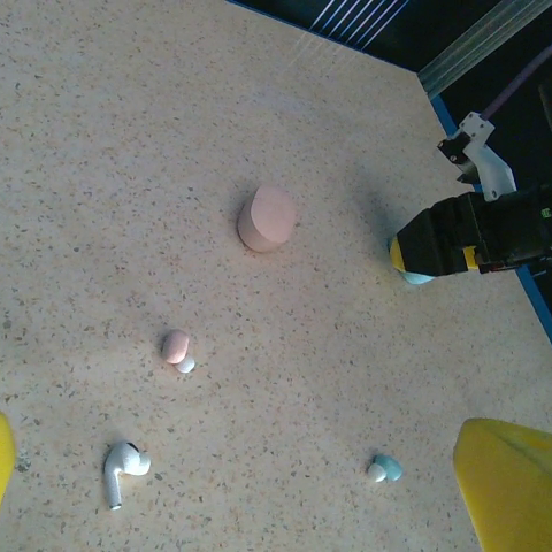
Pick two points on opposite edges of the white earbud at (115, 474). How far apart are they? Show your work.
Physical span ~ 2.6 cm
Endpoints: (105, 489), (136, 448)
Span in the image = sqrt((136 - 105)**2 + (489 - 448)**2) = 51 px
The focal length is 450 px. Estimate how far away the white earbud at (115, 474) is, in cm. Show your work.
Distance from the camera = focal length * physical span / span in the image = 450 * 2.6 / 51 = 22.9 cm
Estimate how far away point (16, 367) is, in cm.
23.4
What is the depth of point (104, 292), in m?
0.277
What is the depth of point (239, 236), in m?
0.356
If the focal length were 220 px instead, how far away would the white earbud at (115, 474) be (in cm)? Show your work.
Distance from the camera = focal length * physical span / span in the image = 220 * 2.6 / 51 = 11.2 cm
